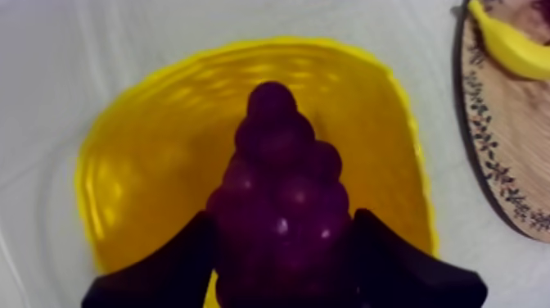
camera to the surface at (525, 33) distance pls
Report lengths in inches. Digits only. 9.1
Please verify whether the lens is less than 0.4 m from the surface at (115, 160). yes
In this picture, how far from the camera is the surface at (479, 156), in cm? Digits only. 23.8
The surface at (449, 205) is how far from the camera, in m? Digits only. 0.256
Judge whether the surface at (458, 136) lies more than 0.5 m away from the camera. no
